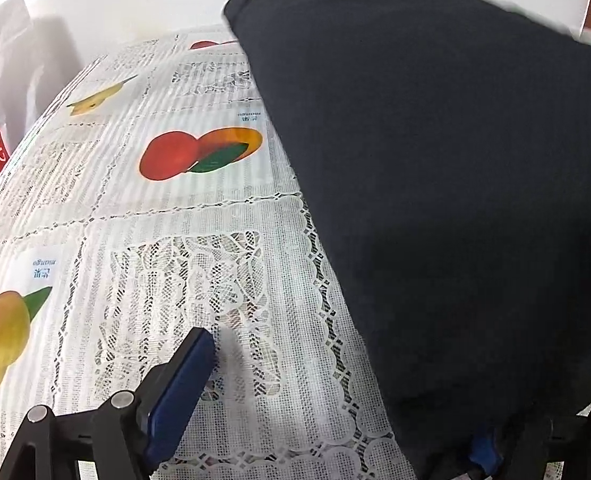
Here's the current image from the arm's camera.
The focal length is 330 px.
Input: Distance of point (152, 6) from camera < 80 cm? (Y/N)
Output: Y.
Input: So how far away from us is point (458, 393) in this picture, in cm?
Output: About 7.7 cm.
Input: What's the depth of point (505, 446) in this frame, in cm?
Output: About 5.7 cm.
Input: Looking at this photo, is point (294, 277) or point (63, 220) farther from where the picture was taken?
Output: Point (63, 220).
